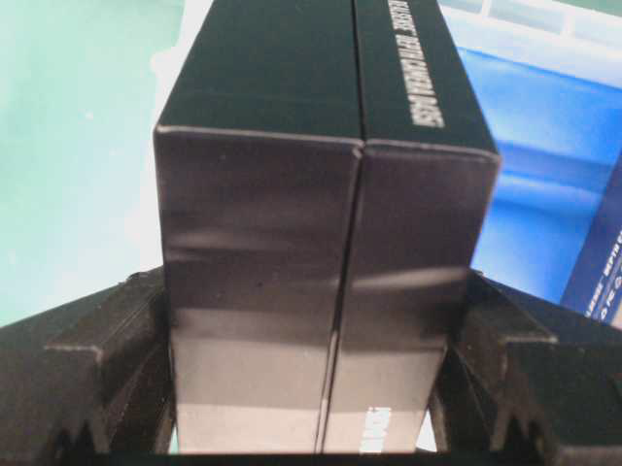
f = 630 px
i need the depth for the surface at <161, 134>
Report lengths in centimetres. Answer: approximately 9.1 centimetres
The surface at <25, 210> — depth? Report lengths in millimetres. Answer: approximately 412 millimetres
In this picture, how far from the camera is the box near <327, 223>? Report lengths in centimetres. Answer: approximately 10.0 centimetres
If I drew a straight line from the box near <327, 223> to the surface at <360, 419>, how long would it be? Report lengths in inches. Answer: approximately 1.9 inches
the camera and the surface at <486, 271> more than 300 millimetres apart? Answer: yes
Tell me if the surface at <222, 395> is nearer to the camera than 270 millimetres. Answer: yes
